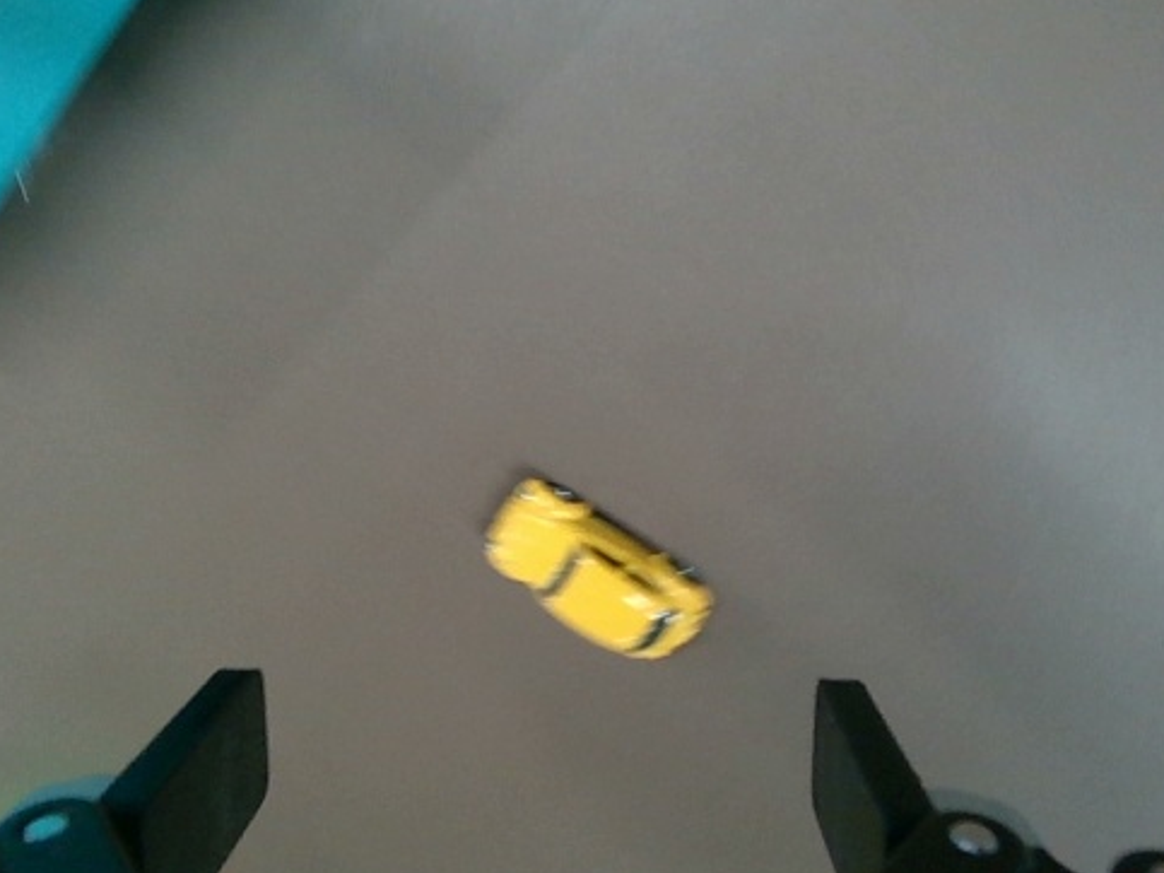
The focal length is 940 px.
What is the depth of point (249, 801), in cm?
14.5
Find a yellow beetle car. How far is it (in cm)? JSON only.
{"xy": [622, 594], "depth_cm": 42.0}
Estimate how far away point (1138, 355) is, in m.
0.397
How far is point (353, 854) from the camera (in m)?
0.518
